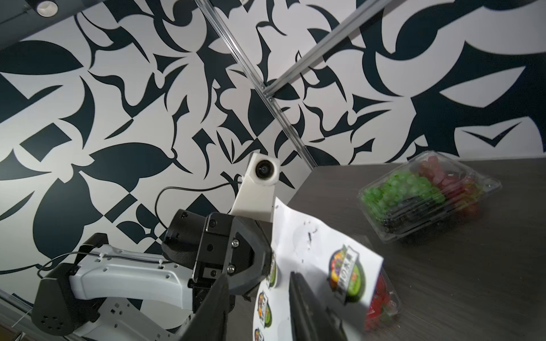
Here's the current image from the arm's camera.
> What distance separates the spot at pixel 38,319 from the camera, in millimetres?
approx. 286 millimetres
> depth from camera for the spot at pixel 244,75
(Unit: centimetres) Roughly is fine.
approx. 82 centimetres
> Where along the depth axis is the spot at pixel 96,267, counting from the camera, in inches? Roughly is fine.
approx. 11 inches
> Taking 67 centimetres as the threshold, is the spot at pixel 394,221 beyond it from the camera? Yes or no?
no
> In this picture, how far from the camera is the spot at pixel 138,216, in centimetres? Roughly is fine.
approx. 64 centimetres
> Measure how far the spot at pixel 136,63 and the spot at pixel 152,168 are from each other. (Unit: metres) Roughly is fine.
approx. 0.33 metres
